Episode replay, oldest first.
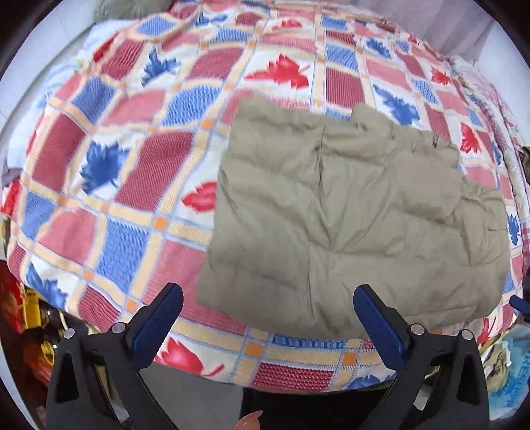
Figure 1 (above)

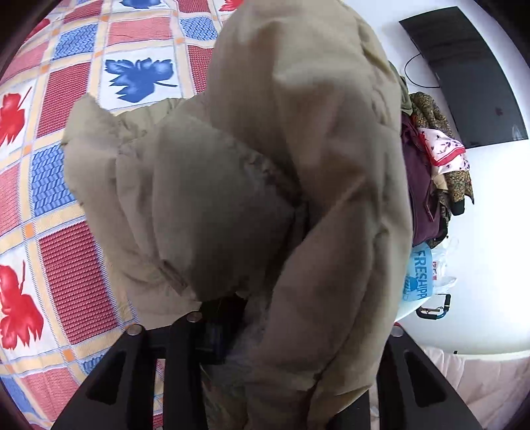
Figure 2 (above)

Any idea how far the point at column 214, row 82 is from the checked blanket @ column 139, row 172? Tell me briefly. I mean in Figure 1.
Estimated: 22.9 cm.
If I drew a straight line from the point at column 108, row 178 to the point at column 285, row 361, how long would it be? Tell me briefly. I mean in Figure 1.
Approximately 40.9 cm.
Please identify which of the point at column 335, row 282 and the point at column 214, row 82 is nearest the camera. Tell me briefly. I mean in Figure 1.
Looks like the point at column 335, row 282.
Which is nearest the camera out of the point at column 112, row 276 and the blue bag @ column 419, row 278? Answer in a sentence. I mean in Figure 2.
The point at column 112, row 276 is closest.
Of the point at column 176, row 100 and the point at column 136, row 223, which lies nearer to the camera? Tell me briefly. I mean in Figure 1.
the point at column 136, row 223
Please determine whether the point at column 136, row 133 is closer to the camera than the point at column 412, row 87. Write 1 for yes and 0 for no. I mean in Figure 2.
1
